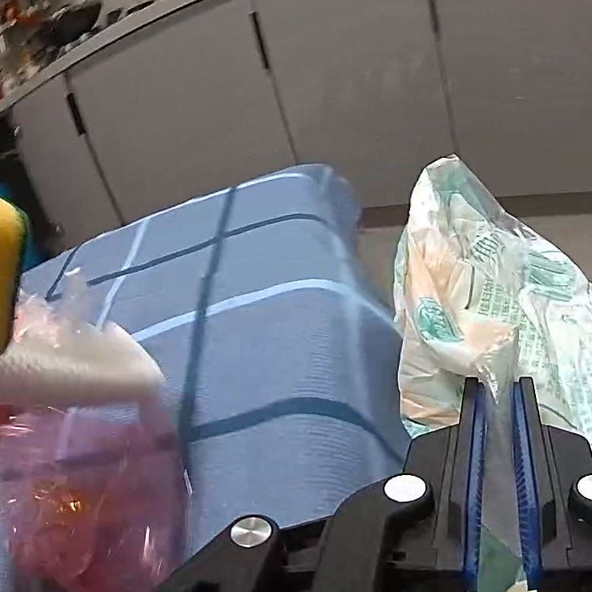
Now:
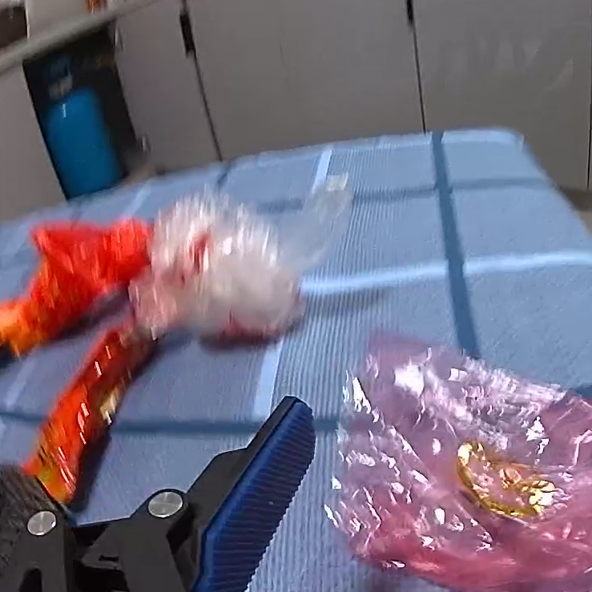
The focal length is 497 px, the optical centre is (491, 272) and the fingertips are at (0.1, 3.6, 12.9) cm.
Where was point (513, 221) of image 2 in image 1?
[266, 257]
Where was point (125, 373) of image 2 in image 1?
out of view
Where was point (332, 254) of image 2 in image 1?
[127, 316]
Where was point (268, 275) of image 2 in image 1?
[53, 352]
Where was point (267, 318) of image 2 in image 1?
[63, 383]
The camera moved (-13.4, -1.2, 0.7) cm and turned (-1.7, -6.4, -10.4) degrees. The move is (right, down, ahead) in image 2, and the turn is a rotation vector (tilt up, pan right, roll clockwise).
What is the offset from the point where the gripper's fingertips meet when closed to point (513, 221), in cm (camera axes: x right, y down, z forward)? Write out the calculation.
Match in image 1: (266, 257)
Lens distortion: too large to triangulate
Depth by eye ≈ 33.9 cm
Right of the camera = (x - centre x) · depth / focal length = (513 - 491) · 33.9 / 497 = 1.5 cm
Down from the camera = (y - centre y) · depth / focal length = (221 - 272) · 33.9 / 497 = -3.5 cm
Offset = (right, down, depth) - fingertips = (1.5, -3.5, 33.9) - (0.1, 3.6, 12.9) = (1.4, -7.1, 21.0) cm
Would the fingertips close on that exact spot? no
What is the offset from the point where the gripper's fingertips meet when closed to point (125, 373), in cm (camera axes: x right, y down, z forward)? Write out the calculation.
Match in image 1: out of view, so can't triangulate
Depth by eye ≈ 22.8 cm
Right of the camera ≈ -21.5 cm
Down from the camera ≈ 6.0 cm
Offset = (right, down, depth) - fingertips = (-21.5, 6.0, 22.8) - (0.1, 3.6, 12.9) = (-21.6, 2.4, 9.9) cm
Would the fingertips close on that exact spot? no
